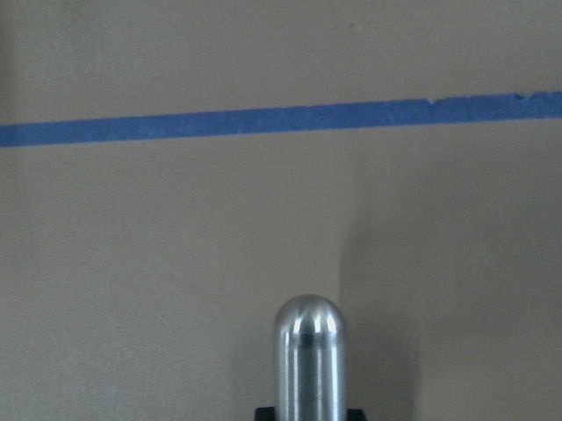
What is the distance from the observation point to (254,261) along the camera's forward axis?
0.577ft

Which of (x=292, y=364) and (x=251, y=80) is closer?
(x=292, y=364)

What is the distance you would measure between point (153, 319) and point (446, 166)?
14.2cm

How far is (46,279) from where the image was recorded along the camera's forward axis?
0.627 ft

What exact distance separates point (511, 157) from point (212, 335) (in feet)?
0.47

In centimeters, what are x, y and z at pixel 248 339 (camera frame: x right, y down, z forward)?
(-1.4, 5.6, 17.9)

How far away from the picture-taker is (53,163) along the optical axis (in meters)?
0.19

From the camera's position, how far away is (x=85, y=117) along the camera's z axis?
18.1 centimetres

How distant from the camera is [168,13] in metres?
0.17

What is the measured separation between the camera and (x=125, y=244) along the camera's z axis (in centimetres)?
18.4

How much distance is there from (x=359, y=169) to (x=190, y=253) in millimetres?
81

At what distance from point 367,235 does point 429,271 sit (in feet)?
0.09

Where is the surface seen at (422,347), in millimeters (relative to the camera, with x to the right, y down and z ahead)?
(58, 55, 167)

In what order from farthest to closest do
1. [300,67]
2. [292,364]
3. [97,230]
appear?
1. [97,230]
2. [300,67]
3. [292,364]

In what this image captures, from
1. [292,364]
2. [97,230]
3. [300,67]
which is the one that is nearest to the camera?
[292,364]

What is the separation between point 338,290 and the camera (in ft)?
0.56

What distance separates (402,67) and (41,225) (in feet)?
0.57

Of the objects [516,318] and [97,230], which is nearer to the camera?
[516,318]

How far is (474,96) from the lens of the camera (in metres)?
0.16

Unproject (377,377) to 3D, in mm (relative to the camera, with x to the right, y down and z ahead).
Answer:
(40, 69, 172)

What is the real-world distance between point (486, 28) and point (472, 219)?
73 mm

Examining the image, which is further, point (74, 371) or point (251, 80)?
point (74, 371)

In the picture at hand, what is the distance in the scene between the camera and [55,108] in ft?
0.60
